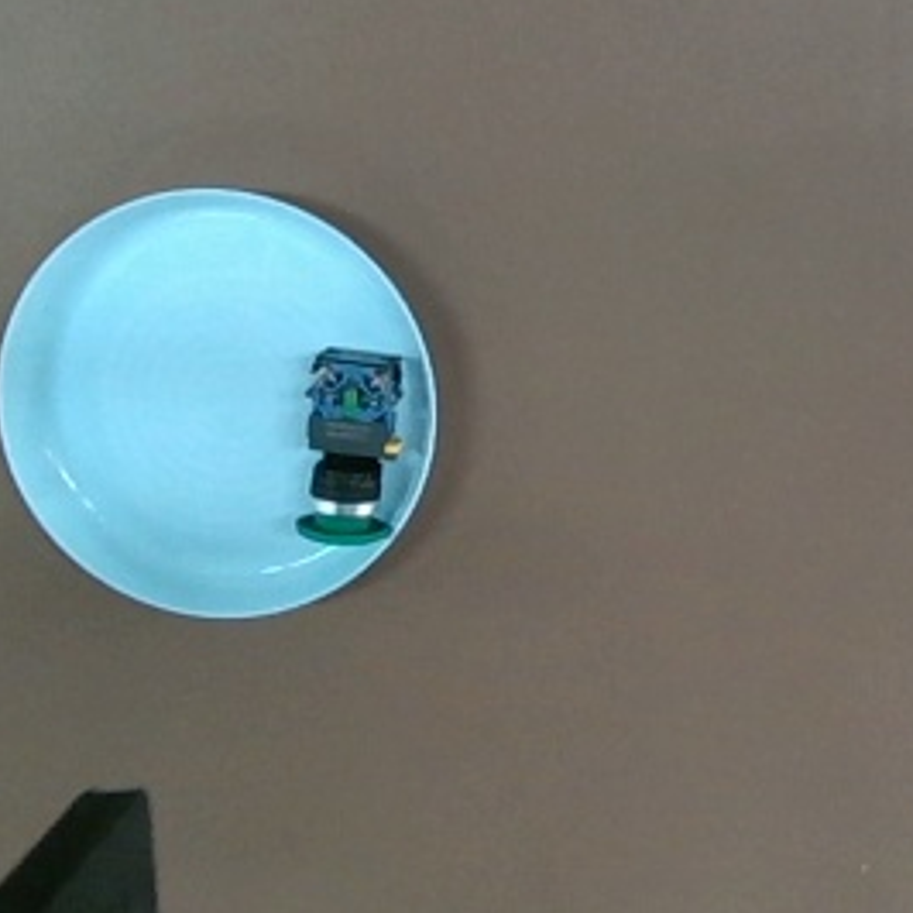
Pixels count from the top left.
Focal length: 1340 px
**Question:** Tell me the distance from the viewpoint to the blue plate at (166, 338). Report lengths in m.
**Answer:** Close to 0.567m.

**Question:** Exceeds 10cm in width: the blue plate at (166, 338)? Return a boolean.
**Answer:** true

